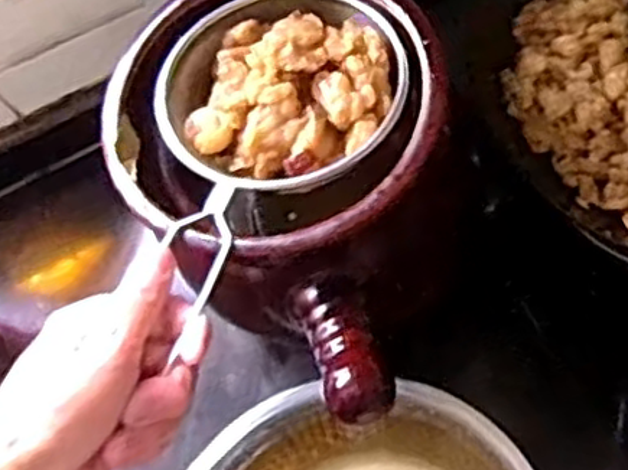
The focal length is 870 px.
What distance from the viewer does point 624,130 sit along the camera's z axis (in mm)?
570

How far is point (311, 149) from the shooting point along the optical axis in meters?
0.48

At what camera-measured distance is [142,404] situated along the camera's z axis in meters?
0.42

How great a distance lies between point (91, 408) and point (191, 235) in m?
0.10

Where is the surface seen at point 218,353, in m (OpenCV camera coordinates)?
(-0.066, 0.085, 0.680)

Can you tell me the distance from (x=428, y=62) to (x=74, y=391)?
0.780 ft

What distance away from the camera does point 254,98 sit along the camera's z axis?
1.613 feet

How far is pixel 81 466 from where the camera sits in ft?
1.33

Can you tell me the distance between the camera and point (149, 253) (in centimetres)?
45.9

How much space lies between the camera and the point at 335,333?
0.49 metres

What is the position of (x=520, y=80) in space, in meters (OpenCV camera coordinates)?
(0.142, -0.107, 0.582)

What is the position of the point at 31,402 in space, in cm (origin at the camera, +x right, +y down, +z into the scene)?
(-11.4, 6.7, 39.9)

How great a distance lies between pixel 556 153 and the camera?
22.55 inches

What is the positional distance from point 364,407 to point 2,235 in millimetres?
478

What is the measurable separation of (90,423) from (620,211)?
33.9 centimetres

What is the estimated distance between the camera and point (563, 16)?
23.75 inches
